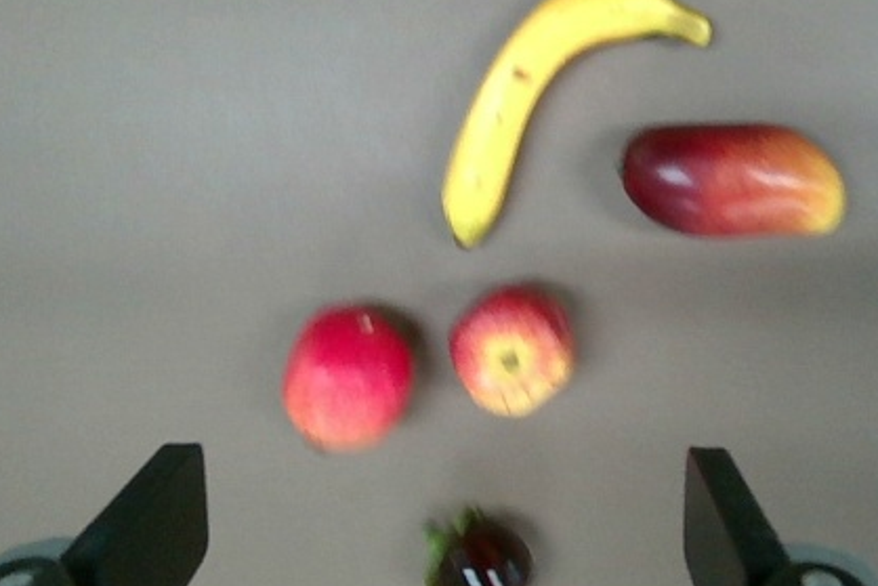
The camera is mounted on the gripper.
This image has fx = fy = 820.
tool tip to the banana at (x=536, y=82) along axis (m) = 0.301
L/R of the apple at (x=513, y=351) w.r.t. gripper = right
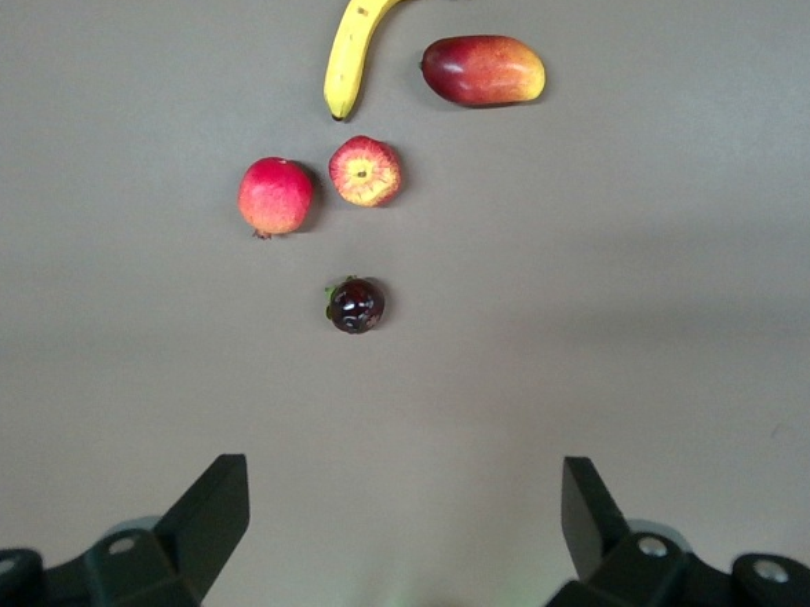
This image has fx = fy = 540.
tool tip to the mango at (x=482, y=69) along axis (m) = 0.365
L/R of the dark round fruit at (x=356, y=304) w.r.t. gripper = left
